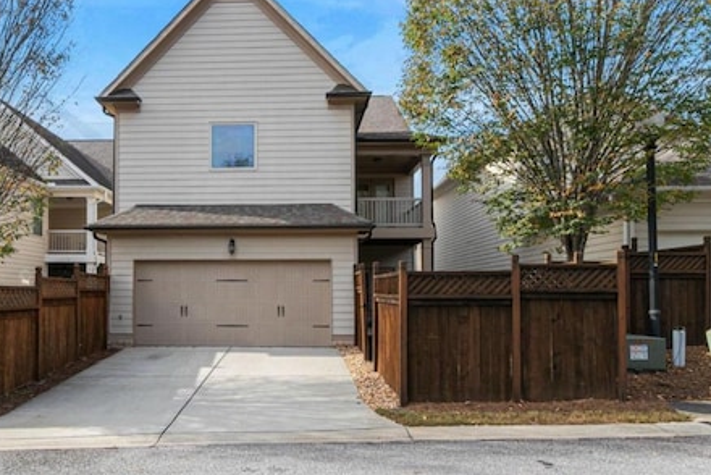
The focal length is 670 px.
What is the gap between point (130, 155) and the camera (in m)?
15.8

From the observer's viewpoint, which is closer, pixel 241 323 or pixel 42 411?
pixel 42 411

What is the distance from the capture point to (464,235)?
83.2ft

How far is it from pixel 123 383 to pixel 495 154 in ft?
25.1

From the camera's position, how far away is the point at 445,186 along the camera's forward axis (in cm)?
2700

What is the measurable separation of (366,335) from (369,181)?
1046 centimetres

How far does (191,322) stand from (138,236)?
7.64 feet

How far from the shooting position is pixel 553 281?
9000 millimetres

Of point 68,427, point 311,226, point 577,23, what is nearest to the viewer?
point 68,427

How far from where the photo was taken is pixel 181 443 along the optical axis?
7049mm

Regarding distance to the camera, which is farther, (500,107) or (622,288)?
(500,107)

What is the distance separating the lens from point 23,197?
35.0 feet

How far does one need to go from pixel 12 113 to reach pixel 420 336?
7.27 m

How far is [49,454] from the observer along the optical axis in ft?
21.6

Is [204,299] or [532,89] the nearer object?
[532,89]

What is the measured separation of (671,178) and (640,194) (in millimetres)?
957

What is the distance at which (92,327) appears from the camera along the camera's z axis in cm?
1388

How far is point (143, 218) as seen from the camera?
1488cm

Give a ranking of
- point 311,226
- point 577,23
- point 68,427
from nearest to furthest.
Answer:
1. point 68,427
2. point 577,23
3. point 311,226

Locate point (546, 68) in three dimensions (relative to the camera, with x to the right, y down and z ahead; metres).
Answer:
(3.27, -2.90, 11.64)

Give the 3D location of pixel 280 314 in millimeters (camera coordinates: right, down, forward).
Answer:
(-1743, 1765, 15329)

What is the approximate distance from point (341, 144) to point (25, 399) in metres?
9.19

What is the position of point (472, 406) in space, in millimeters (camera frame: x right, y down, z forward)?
(1463, 2127, 8658)
